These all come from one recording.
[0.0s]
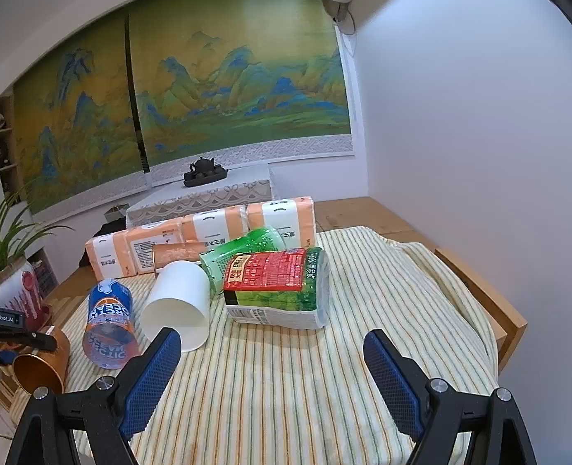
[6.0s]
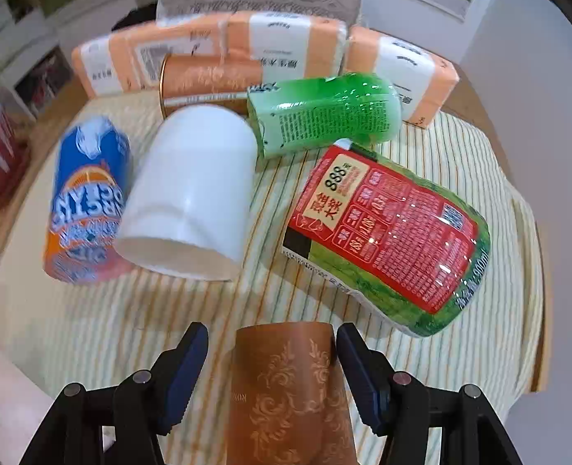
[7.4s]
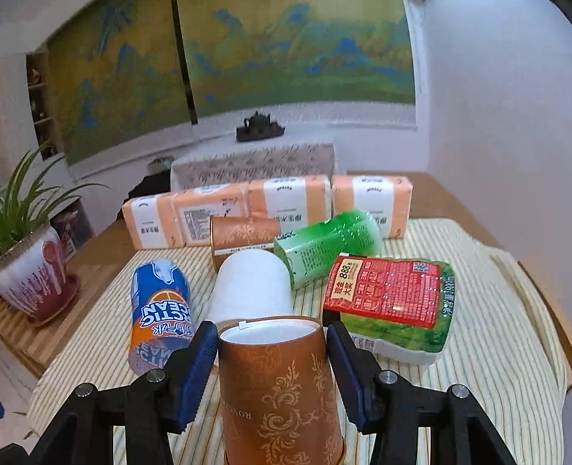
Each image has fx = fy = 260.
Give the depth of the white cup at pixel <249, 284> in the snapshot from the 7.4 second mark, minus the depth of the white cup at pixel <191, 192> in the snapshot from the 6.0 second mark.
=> 0.078 m.
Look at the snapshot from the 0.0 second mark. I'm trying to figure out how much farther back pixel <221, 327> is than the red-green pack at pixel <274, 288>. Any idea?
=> ~0.048 m.
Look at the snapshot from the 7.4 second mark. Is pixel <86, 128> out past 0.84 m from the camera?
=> Yes.
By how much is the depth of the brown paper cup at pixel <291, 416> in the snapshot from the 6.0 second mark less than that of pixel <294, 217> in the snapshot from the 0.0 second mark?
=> 0.337 m.
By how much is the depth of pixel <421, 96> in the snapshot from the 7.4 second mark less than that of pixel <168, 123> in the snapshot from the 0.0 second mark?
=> 0.210 m.
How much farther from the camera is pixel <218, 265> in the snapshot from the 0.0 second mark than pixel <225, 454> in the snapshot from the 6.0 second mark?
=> 0.210 m.
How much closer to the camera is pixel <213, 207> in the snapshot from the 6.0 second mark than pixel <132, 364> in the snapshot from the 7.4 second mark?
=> 0.039 m.
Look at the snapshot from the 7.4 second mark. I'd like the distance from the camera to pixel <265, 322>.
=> ~0.119 m.
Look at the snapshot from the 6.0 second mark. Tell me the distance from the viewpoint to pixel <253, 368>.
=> ~0.100 m.
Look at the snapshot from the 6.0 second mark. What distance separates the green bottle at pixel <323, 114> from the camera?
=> ~0.168 m.
